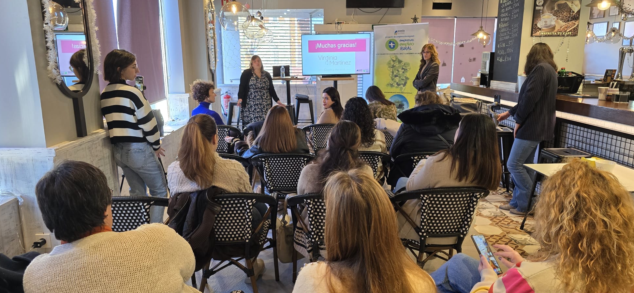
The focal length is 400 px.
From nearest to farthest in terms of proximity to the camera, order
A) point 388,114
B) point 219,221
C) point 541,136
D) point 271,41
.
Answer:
1. point 219,221
2. point 541,136
3. point 388,114
4. point 271,41

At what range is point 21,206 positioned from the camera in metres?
2.45

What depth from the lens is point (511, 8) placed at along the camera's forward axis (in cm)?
527

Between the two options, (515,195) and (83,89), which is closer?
(83,89)

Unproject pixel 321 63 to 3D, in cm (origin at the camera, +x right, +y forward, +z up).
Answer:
(9, 760, 159)

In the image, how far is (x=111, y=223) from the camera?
4.02 feet

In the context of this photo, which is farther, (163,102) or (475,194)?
(163,102)

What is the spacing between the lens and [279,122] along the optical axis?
300 centimetres

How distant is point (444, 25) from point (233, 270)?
9.04m

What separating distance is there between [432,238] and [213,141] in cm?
137

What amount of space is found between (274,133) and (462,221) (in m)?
1.46

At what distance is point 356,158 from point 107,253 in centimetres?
149

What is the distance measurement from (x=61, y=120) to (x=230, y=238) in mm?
1482

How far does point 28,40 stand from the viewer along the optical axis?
2.32m

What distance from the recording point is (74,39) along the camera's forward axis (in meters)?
2.72

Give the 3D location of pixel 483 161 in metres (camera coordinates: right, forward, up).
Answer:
(0.90, 2.16, -0.08)

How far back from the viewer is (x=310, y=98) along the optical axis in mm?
8377

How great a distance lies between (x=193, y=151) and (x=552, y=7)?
4850mm

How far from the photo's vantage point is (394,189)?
3045mm

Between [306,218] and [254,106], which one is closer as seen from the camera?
[306,218]

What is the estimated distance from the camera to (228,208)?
6.71 ft

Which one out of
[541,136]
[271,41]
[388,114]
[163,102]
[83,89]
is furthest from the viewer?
[271,41]

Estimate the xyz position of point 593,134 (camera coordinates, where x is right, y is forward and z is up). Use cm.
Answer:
(239, 344, 10)
